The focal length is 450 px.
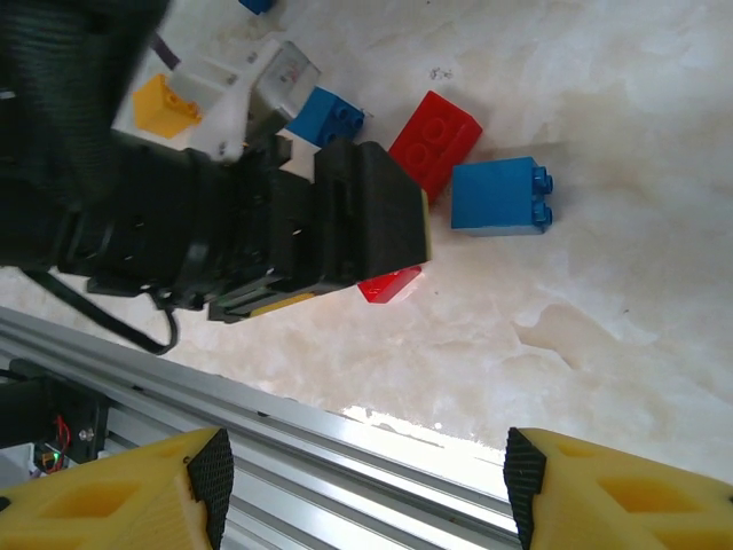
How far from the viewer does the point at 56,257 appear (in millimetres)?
138

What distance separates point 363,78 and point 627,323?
21.3cm

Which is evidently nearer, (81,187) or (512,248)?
(81,187)

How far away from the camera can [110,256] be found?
143mm

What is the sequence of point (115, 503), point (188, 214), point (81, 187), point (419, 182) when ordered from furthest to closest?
point (419, 182)
point (188, 214)
point (81, 187)
point (115, 503)

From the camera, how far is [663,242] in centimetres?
20.2

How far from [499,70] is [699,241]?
0.132 meters

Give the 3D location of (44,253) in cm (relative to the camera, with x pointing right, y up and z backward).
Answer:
(-9.9, 0.8, -13.6)

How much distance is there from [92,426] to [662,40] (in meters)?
0.514

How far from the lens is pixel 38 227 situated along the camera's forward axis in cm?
13.2

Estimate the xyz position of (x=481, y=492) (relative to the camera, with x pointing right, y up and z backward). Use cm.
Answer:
(6.1, -11.3, -23.8)

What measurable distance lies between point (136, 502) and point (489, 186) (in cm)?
19.2

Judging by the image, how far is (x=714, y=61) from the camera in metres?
0.196

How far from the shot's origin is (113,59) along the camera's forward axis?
9.8cm

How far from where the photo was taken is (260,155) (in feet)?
0.566

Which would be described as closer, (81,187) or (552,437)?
(552,437)

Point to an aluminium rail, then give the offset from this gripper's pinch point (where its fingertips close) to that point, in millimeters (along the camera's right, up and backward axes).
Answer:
[285,401], offset (-57, -49, -220)

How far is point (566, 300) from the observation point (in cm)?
22.2
